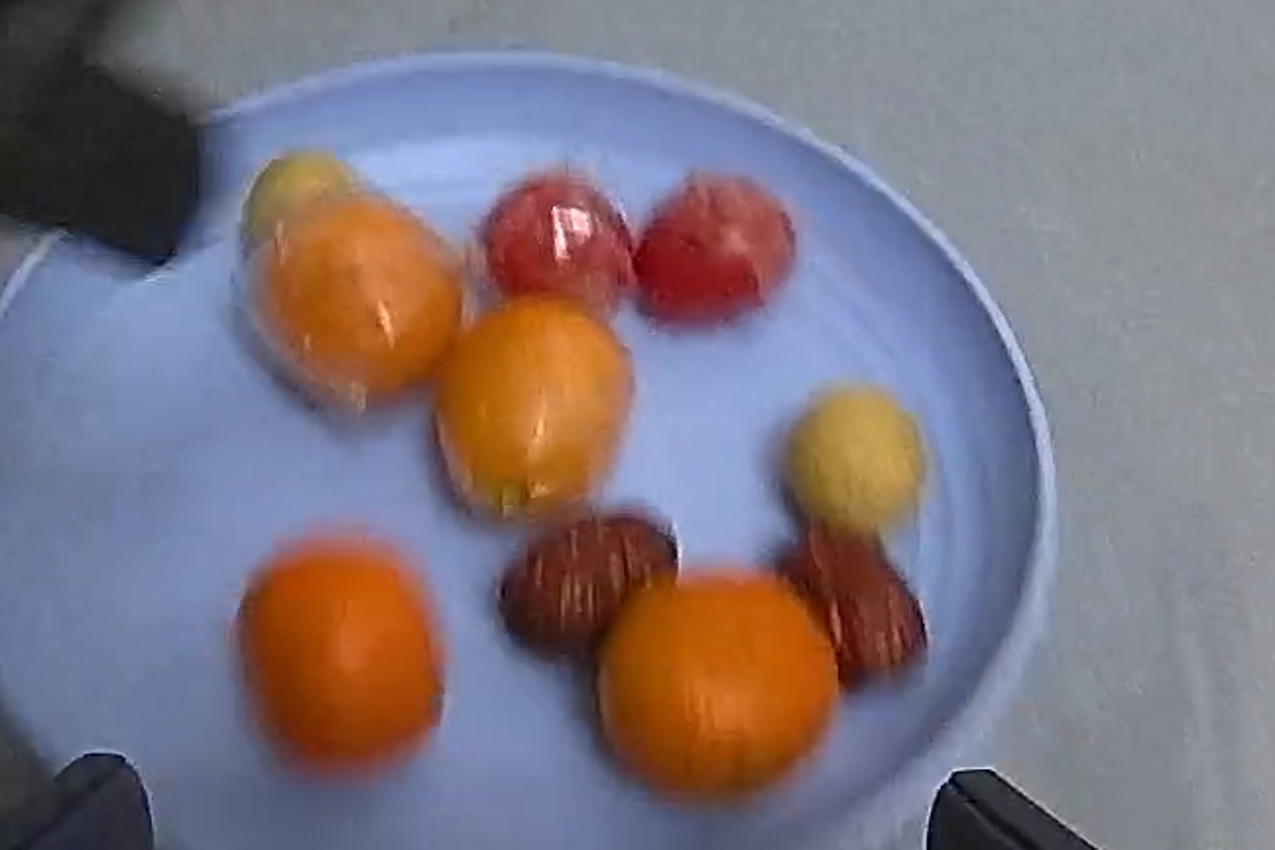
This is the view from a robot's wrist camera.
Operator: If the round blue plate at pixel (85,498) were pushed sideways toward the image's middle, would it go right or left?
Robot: right
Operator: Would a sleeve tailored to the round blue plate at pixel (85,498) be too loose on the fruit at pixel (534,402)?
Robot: yes
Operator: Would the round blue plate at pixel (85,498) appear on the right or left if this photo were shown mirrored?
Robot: right
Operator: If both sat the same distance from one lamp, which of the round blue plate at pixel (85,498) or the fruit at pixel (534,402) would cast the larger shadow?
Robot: the round blue plate
